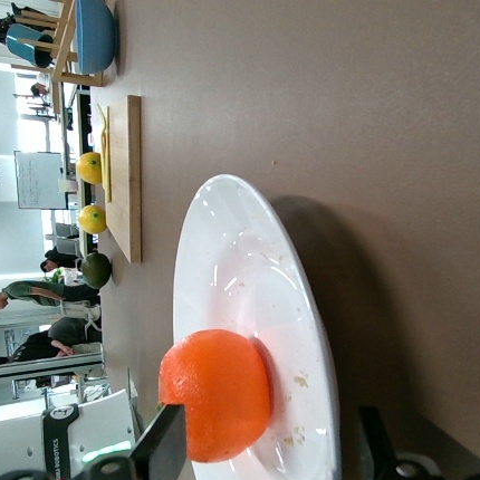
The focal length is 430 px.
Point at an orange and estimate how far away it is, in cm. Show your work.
Pixel: (212, 373)
Opposite edges: (188, 335), (245, 447)
Size in the image = √((245 - 188)² + (447 - 335)²) = 126 px
True size ≈ 7.0 cm
Distance from the camera = focal length × true size / size in the image = 430 × 7.0 / 126 = 23.9 cm
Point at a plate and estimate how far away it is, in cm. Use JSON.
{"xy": [239, 278], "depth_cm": 27.2}
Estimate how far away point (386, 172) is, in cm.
16.6
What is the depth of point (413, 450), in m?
0.161
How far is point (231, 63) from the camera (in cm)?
29.5
